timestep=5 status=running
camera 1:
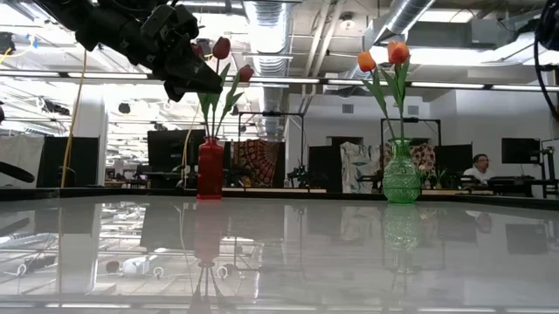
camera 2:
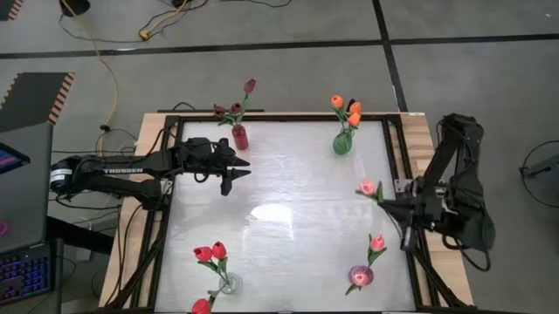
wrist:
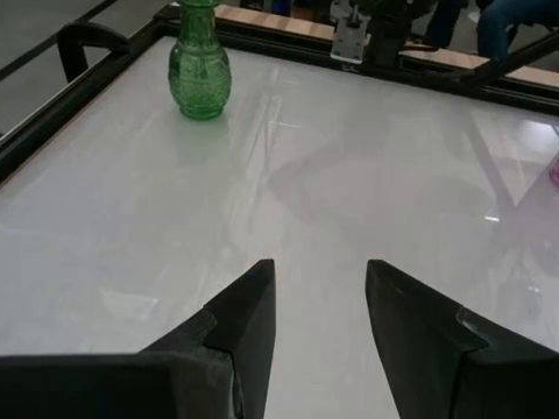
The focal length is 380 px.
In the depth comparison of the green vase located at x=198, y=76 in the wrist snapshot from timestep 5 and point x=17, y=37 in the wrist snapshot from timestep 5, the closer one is the green vase located at x=198, y=76 in the wrist snapshot from timestep 5.
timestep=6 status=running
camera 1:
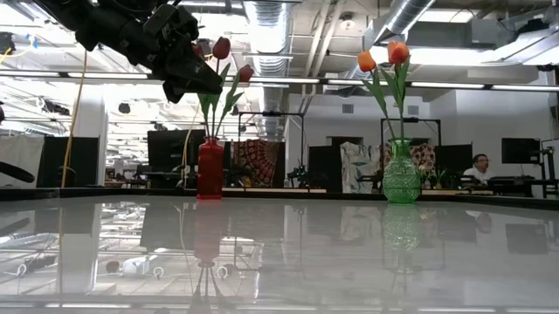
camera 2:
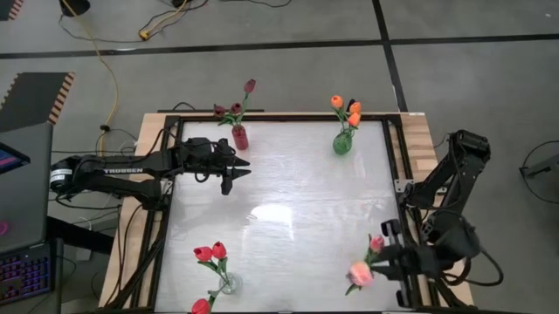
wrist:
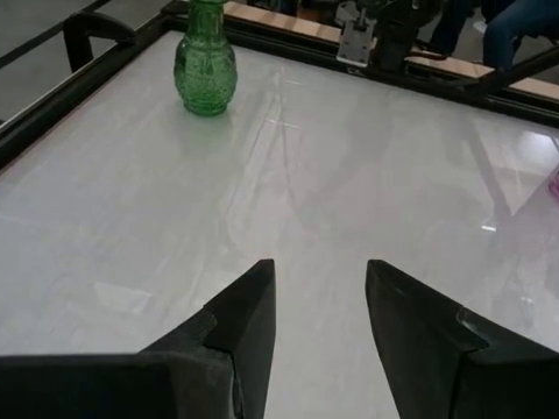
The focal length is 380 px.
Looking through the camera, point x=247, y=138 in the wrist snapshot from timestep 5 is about 17.9 inches away.
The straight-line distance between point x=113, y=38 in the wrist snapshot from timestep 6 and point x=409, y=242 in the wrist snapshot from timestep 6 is 18.8 inches.
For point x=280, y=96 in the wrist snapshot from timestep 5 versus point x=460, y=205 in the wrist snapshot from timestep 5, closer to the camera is point x=460, y=205 in the wrist snapshot from timestep 5.
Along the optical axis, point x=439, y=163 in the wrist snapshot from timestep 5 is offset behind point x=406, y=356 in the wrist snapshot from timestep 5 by 15.3 inches.
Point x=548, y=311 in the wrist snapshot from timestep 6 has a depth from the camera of 13.4 inches.
